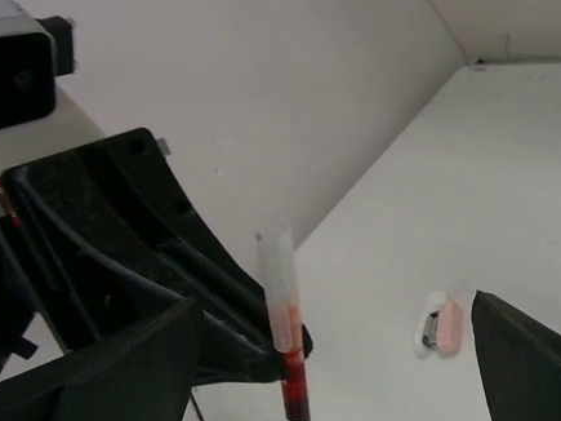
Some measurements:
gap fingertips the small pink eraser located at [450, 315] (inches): 15.1
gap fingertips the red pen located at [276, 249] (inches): 1.1
